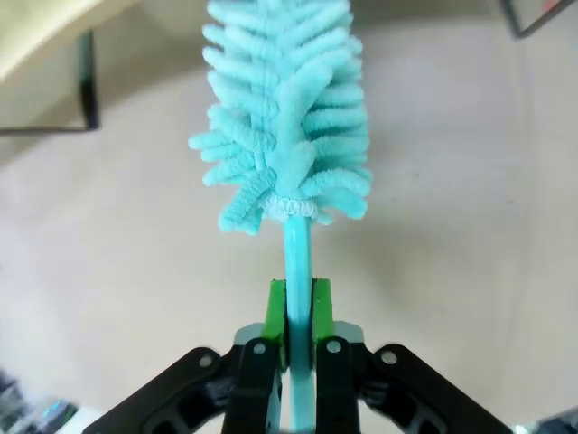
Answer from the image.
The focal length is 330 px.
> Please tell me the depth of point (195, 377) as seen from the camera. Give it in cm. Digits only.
8.8
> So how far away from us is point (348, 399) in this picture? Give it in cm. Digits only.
8.2
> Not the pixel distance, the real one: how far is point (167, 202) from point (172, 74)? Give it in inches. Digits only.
4.5
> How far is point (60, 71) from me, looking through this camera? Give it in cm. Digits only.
28.5
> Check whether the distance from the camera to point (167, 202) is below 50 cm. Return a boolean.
true
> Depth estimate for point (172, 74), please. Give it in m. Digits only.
0.254
